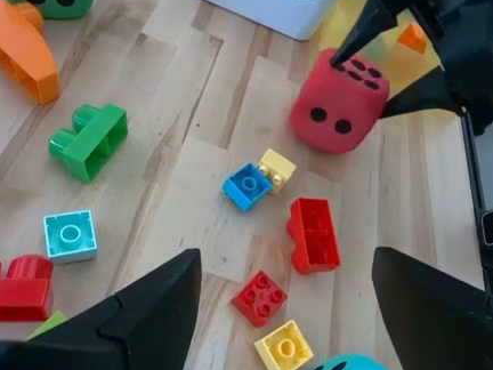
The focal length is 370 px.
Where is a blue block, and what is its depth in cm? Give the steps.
Pixel: (67, 227)
Opposite edges: (66, 213), (73, 261)
Apparent size = √((73 - 66)² + (261 - 213)²) = 49 px
Physical size ≈ 3.5 cm
Distance = focal length × physical size / apparent size = 370 × 3.5 / 49 = 26.4 cm
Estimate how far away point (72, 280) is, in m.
0.274
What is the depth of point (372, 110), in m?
0.357
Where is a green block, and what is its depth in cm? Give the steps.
Pixel: (83, 146)
Opposite edges: (65, 164), (119, 107)
Apparent size = √((119 - 65)² + (164 - 107)²) = 79 px
Physical size ≈ 6.5 cm
Distance = focal length × physical size / apparent size = 370 × 6.5 / 79 = 30.4 cm
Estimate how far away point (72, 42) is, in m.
0.372
